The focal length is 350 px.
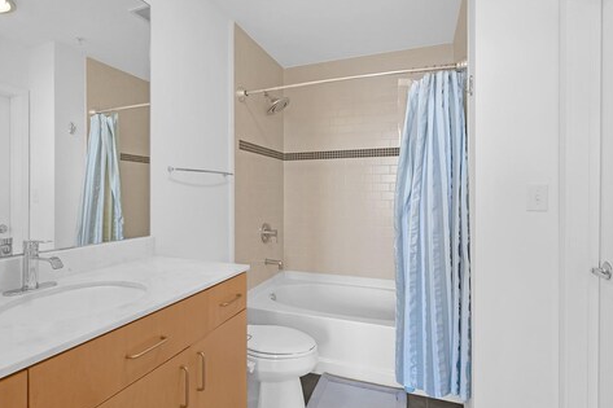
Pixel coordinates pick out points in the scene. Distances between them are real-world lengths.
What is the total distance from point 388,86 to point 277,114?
992mm

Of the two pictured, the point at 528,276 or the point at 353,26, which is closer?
the point at 528,276

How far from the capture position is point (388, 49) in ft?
10.00

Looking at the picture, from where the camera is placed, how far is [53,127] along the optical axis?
4.04 feet

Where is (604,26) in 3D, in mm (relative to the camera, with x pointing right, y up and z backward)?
(1145, 689, -1466)

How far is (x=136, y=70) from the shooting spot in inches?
62.8

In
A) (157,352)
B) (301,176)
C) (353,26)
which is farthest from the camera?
(301,176)

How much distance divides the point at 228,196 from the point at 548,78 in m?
1.82

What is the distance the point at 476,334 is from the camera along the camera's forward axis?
67.1 inches

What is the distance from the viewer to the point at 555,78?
5.25ft

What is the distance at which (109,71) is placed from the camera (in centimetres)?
148

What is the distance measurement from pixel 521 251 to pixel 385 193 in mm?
1541

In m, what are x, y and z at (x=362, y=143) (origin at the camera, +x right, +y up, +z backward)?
(0.48, 0.54, -3.19)

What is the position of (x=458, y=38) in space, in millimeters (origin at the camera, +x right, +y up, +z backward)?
(1007, 1118, -2461)

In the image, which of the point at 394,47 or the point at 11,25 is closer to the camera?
the point at 11,25

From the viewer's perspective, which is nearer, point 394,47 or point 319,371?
point 319,371

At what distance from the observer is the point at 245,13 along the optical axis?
2323 millimetres

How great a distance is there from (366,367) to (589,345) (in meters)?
1.17

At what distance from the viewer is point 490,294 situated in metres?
1.67

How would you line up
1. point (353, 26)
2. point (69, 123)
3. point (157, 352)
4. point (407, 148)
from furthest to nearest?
point (353, 26)
point (407, 148)
point (69, 123)
point (157, 352)

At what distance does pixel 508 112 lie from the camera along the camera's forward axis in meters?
1.65

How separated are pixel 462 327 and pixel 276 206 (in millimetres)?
1820

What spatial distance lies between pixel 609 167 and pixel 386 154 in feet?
5.80
